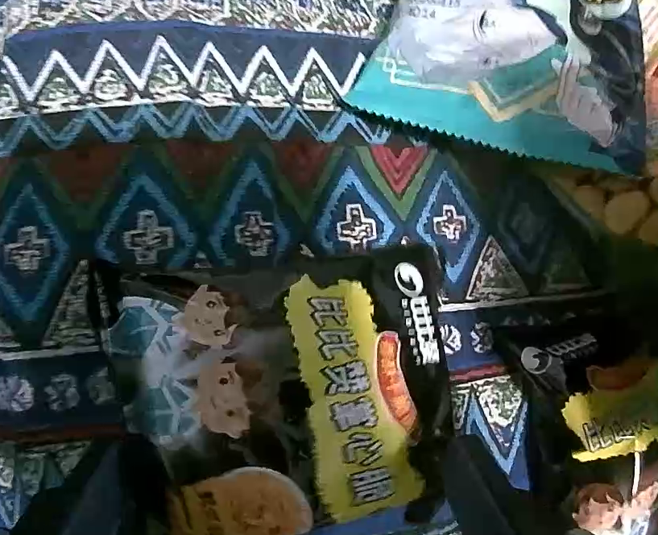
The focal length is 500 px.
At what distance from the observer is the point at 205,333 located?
0.121 meters

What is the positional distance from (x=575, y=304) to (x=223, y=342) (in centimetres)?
14.0

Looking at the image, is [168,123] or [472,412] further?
[472,412]

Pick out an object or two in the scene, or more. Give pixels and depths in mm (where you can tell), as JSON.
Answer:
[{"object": "yellow label", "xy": [344, 396]}, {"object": "patterned tablecloth", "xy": [166, 6], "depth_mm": 144}]

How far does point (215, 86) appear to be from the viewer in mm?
148

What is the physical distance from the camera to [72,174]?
0.422 ft

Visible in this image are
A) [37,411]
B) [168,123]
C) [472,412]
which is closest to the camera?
[37,411]

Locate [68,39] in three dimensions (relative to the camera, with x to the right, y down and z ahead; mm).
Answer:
(-81, -75, 130)

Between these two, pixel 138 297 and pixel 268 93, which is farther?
pixel 268 93

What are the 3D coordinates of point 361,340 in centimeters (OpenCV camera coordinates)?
(0.9, 1.9, 12.8)

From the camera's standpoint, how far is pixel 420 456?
4.96 inches

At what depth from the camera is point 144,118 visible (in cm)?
13.8

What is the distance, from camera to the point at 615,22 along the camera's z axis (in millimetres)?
139

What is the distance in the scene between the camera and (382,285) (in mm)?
135

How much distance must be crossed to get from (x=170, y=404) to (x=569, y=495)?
130 mm

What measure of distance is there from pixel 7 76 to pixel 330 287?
0.121 m

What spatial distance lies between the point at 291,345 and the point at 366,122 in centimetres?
8.6

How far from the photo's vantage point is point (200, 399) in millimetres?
116
